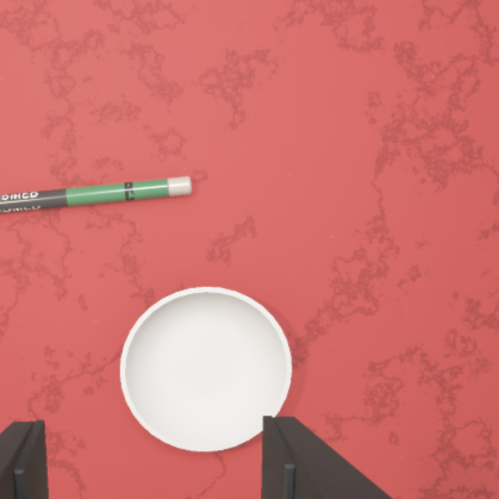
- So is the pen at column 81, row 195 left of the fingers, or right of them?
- The answer is left.
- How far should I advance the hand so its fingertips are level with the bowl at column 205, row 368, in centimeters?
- Roughly 26.8 centimeters.
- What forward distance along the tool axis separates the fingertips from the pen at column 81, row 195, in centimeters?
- About 26.4 centimeters, forward only.
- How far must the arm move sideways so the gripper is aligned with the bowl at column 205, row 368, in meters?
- From here, 0.034 meters to the right.
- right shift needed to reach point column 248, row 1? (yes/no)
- yes
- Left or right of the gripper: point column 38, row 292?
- Left, judging by the image.
